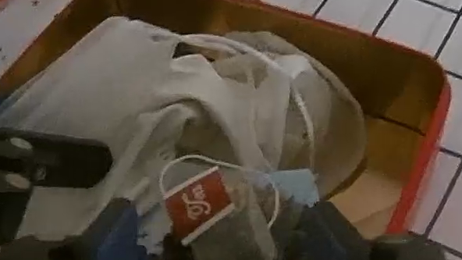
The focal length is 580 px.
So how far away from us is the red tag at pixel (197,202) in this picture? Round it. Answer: Approx. 17cm
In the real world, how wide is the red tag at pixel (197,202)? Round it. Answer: Approx. 2cm
